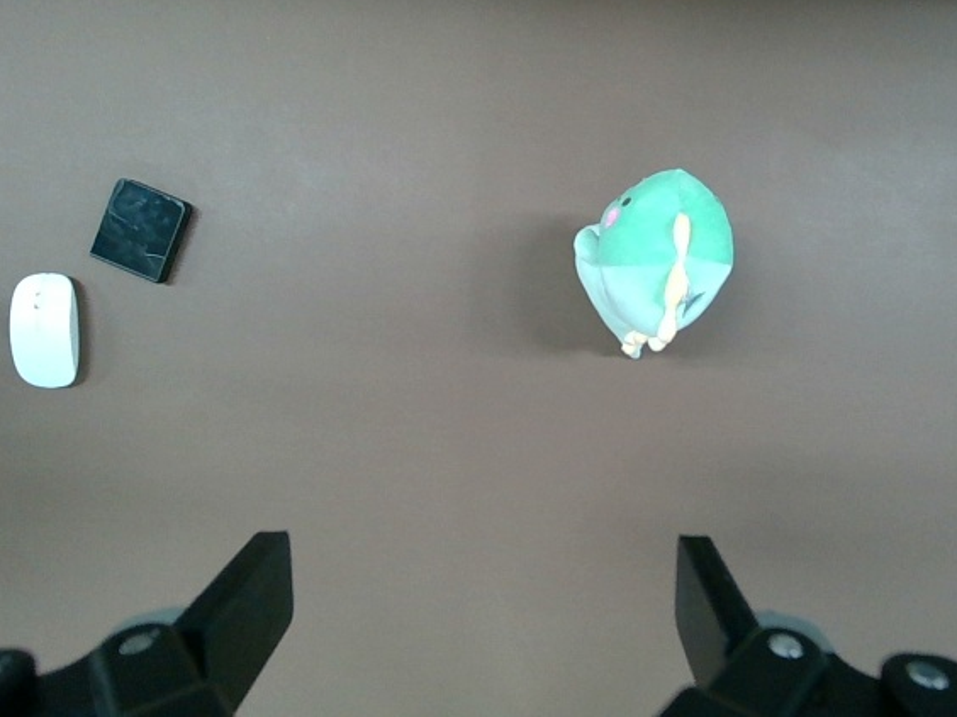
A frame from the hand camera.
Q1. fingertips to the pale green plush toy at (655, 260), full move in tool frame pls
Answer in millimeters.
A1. 102 mm right, 61 mm up, 321 mm forward

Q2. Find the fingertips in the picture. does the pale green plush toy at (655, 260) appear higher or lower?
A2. Higher

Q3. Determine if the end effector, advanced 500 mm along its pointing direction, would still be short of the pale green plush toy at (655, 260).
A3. Nope

